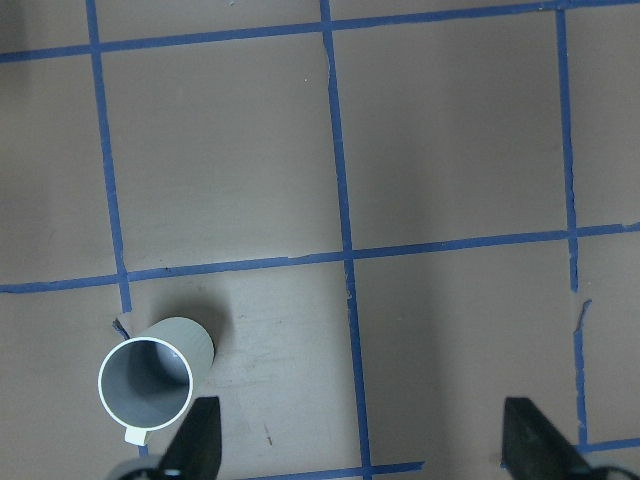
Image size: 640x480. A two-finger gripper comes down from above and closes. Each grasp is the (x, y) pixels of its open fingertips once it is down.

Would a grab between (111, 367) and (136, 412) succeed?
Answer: No

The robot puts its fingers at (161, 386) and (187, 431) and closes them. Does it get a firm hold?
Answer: Yes

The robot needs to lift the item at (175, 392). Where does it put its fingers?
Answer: [[125, 327], [212, 372]]

